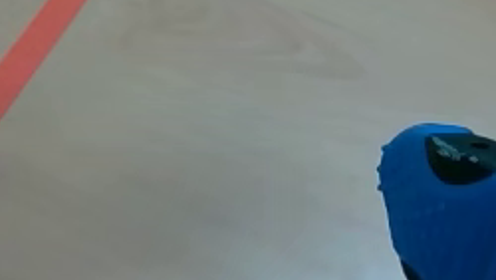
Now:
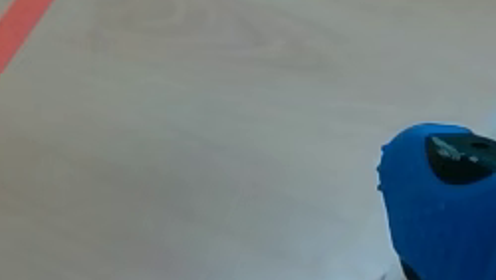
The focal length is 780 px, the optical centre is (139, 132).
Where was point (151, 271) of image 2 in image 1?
[183, 278]
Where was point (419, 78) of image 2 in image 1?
[456, 86]
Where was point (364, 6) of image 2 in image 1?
[400, 13]
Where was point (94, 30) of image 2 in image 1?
[126, 33]
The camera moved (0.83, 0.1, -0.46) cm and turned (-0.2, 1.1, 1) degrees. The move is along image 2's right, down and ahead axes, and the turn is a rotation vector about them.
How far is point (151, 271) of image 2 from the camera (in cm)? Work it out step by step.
Same point in image 1: (183, 278)
Lens distortion: small
Without the rotation = (183, 278) rotated by (0.2, -1.1, -1) degrees = (170, 274)
Shift in x = 170 - 151 = 19 px
Pixels from centre = 170 - 139 = 31 px
Depth = (focal length · move right - pixels from centre · move ahead) / shift = (780 · 0.83 - 31 · (-0.46)) / 19 = (647.4 - (-14.26)) / 19 = 661.66 / 19 = 34.8 cm
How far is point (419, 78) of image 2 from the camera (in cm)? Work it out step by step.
Same point in image 1: (456, 86)
Lens distortion: small
Without the rotation = (456, 86) rotated by (0.2, -1.1, -1) degrees = (438, 78)
Shift in x = 438 - 419 = 19 px
Pixels from centre = 438 - 139 = 299 px
Depth = (focal length · move right - pixels from centre · move ahead) / shift = (780 · 0.83 - 299 · (-0.46)) / 19 = (647.4 - (-137.54)) / 19 = 784.94 / 19 = 41.3 cm
